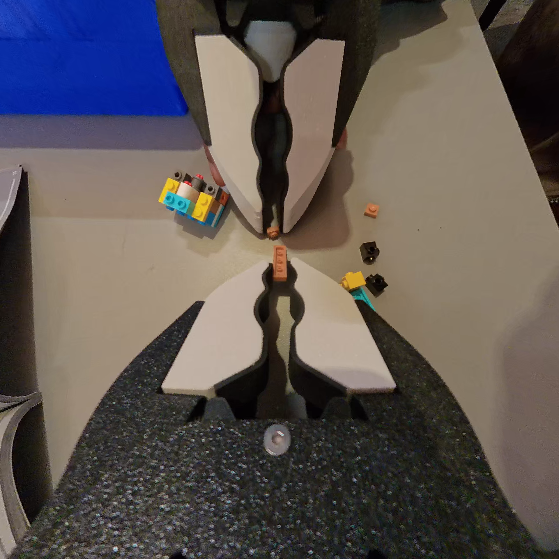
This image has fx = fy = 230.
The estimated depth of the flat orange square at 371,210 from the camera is 16 centimeters.
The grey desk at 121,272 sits 15 centimeters from the camera.
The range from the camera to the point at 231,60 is 10 centimeters.
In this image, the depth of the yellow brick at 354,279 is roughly 13 centimeters.
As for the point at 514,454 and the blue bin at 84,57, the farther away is the blue bin at 84,57.
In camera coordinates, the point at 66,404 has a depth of 13 centimeters.
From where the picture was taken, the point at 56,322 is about 15 centimeters away.
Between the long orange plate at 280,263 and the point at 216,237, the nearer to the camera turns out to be the long orange plate at 280,263.
